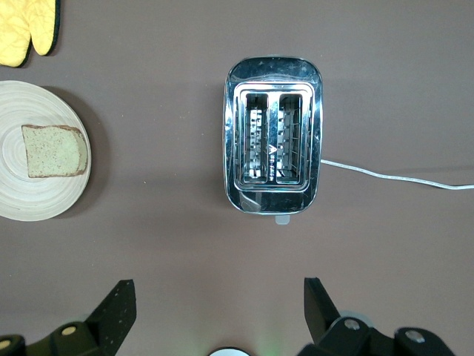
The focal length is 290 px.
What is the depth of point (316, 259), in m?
0.670
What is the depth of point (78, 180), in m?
0.635
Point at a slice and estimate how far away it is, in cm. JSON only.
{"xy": [56, 148], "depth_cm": 63.5}
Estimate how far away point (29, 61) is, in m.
0.628
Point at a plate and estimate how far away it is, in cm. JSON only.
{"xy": [28, 199], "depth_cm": 65.6}
